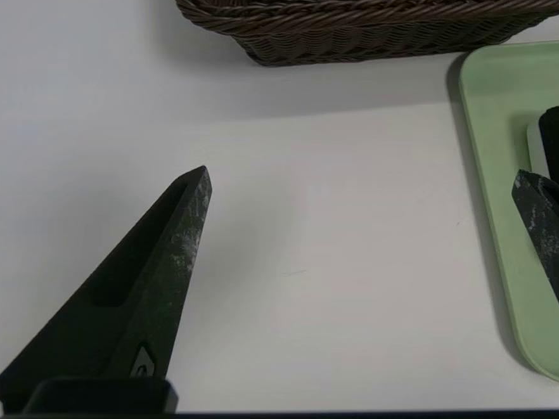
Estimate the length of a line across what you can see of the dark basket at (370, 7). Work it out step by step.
Physical size ≈ 25.3 cm
Edge pixels: (182, 14), (558, 14)
Size in pixels = 558 − 182 = 376 px
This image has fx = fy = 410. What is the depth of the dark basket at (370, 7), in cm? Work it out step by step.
Depth = focal length × physical size ÷ size in pixels = 410 × 25.3 ÷ 376 = 27.6 cm
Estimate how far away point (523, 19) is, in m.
0.290
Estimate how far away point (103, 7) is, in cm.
37.9
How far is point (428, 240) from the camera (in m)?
0.310
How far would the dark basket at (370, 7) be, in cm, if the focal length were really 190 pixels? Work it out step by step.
Depth = focal length × physical size ÷ size in pixels = 190 × 25.3 ÷ 376 = 12.8 cm
